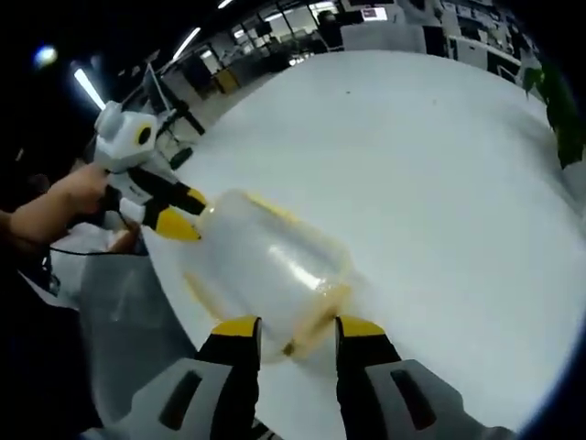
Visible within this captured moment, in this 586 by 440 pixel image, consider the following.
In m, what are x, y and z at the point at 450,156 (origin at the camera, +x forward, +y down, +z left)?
(0.207, -0.105, -0.230)

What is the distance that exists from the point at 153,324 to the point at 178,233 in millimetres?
213

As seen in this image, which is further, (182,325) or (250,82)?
(250,82)

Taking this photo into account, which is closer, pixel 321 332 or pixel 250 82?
pixel 321 332

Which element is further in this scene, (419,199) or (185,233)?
(419,199)

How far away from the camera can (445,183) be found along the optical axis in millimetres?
194

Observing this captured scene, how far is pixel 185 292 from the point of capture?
26.8cm

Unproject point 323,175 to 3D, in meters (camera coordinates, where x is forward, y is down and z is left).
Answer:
(0.276, -0.075, -0.040)

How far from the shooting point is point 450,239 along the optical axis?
164mm

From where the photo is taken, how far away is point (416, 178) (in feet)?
0.708

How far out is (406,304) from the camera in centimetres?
15.5

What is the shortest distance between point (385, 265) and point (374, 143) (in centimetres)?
19.7

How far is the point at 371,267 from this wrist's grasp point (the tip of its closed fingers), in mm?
91

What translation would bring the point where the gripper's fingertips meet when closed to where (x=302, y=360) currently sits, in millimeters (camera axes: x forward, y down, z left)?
(37, 81, 5)

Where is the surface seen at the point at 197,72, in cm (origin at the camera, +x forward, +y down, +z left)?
(334.9, -398.0, 256.1)

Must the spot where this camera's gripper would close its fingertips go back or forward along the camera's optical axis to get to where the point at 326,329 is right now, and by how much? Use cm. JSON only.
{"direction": "forward", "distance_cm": 4.4}

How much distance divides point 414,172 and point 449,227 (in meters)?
0.090

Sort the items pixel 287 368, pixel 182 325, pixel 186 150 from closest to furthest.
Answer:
pixel 287 368 < pixel 182 325 < pixel 186 150

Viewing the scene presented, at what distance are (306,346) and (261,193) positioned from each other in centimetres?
23.1

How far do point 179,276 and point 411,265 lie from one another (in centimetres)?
34.8

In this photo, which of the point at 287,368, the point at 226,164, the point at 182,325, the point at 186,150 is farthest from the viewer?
the point at 186,150

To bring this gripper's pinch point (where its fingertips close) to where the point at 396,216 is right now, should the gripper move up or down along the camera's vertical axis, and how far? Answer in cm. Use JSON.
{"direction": "up", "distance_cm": 6.7}

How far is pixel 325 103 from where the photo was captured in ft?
1.299

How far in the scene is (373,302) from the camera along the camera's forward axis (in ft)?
0.558

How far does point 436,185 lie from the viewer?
0.199 meters

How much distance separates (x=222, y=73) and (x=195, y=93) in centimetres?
102.6

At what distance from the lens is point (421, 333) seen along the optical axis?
13.5 centimetres
